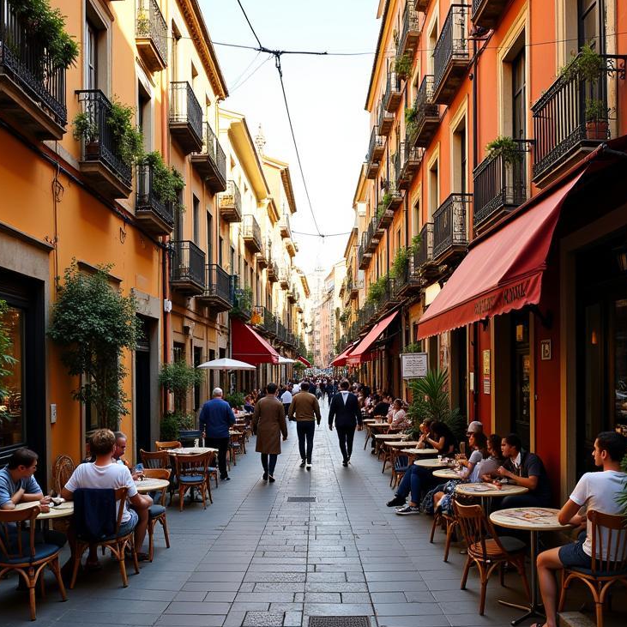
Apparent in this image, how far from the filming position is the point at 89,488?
22.5 feet

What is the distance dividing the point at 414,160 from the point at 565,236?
10.7 metres

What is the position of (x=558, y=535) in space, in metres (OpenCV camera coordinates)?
(2.78, 2.52, 8.23)

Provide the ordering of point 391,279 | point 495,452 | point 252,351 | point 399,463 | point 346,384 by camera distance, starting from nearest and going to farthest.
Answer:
point 495,452 → point 399,463 → point 346,384 → point 391,279 → point 252,351

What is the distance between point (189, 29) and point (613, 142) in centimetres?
1550

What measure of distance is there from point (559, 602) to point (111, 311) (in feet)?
20.9

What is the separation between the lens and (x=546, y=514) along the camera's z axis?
642 cm

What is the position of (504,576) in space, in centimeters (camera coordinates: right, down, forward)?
(188, 259, 715)

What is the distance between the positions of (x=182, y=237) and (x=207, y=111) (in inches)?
256

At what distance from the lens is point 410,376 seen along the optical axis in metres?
15.9

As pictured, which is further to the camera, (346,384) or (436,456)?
(346,384)

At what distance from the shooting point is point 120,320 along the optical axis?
9527mm

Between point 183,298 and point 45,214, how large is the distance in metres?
8.52

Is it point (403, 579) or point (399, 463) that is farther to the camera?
point (399, 463)

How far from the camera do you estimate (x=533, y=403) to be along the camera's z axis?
9.52 meters

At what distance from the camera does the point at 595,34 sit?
26.6 feet

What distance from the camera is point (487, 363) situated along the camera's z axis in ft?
39.2

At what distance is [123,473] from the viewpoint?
710 centimetres

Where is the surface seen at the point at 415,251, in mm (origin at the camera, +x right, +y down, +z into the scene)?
(2507, -1514, 17890)

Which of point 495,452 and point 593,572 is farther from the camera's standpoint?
point 495,452

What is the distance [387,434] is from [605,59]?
11.0m

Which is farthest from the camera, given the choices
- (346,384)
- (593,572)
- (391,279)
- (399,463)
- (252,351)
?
(252,351)

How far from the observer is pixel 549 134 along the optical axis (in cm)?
831
